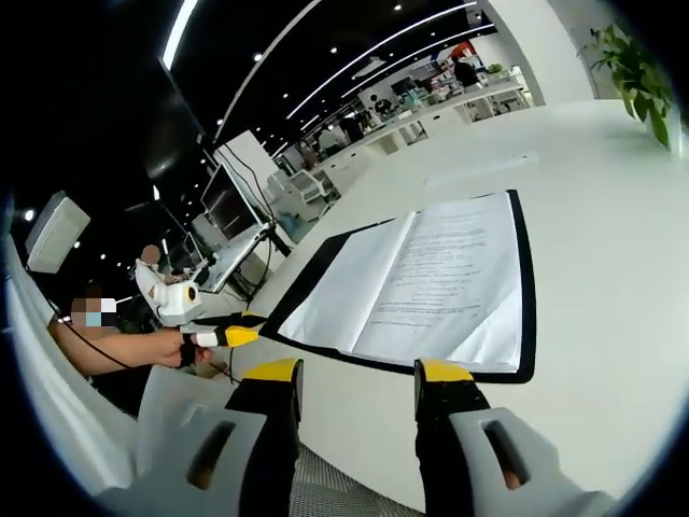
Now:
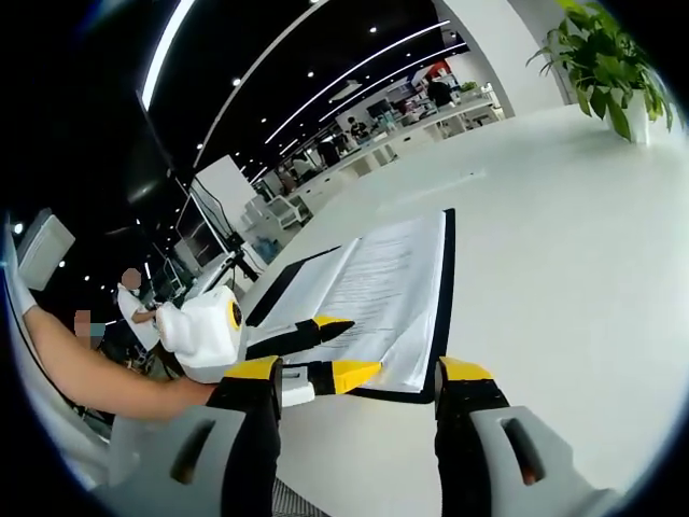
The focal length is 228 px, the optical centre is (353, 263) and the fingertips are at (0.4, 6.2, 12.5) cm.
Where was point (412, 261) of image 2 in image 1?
[488, 238]
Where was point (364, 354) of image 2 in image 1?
[453, 334]
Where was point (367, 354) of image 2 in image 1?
[454, 333]
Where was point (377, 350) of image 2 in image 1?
[465, 329]
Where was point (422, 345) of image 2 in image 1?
[517, 324]
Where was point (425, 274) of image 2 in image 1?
[506, 252]
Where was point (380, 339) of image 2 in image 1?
[467, 317]
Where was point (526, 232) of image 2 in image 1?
[589, 221]
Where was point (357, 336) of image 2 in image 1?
[439, 314]
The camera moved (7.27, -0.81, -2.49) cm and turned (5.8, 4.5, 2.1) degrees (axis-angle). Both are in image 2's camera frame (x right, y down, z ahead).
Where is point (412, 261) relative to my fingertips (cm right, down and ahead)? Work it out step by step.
In image 1: (488, 238)
Lens distortion: too large to triangulate
Depth ~ 30.5 cm
Right of the camera ~ 8.1 cm
Down from the camera ~ -0.3 cm
From the fingertips = (right, down, depth) - fingertips = (8.1, -0.3, 30.5) - (0.4, 6.2, 12.5) = (7.7, -6.5, 18.0) cm
Between the fingers? no
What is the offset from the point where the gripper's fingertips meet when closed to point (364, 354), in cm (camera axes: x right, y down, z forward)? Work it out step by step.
In image 1: (453, 334)
Lens distortion: too large to triangulate
Depth ~ 21.7 cm
Right of the camera ~ 1.1 cm
Down from the camera ~ 9.3 cm
From the fingertips = (right, down, depth) - fingertips = (1.1, 9.3, 21.7) - (0.4, 6.2, 12.5) = (0.7, 3.1, 9.2) cm
Between the fingers? no
